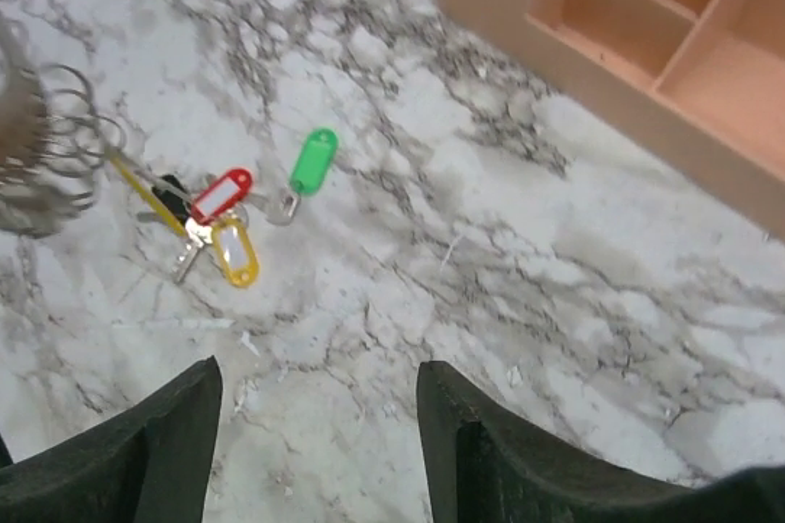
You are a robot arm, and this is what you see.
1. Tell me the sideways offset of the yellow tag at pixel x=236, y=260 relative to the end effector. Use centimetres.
5.9cm left
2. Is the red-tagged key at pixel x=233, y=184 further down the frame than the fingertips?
no
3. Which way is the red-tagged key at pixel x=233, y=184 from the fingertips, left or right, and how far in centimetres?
6.4cm left
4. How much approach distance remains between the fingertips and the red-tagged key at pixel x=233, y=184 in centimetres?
22.4cm
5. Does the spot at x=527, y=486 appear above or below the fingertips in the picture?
below
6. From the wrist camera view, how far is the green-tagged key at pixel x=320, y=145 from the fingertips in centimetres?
25.3cm
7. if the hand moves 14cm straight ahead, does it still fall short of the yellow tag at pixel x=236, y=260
yes
